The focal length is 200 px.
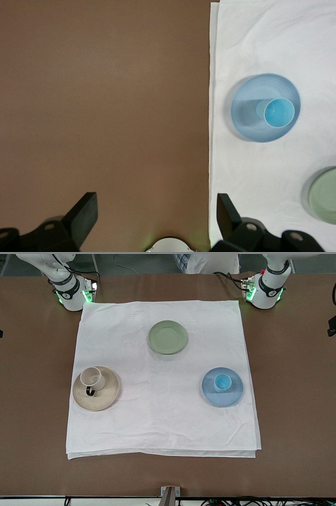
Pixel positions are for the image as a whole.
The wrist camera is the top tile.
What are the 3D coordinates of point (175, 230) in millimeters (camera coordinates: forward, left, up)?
(697, -22, -351)

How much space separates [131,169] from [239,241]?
0.59 metres

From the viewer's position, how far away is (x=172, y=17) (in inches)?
21.95

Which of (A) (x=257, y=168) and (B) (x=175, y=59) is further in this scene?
(A) (x=257, y=168)

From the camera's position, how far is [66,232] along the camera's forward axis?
0.339 feet

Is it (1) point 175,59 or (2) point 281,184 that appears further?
(2) point 281,184

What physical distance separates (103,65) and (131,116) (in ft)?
0.55

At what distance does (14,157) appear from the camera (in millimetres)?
664

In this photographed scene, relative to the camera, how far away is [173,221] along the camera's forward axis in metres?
0.69

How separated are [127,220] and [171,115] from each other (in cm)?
39.2

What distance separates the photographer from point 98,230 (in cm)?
71.0

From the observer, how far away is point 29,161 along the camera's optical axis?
2.181ft

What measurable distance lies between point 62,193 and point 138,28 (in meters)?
0.58

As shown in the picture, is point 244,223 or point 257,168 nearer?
point 244,223

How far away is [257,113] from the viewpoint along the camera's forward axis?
58.8 centimetres

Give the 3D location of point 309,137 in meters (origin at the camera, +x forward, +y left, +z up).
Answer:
(0.611, -0.423, -0.029)

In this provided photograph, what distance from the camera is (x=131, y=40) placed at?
575mm
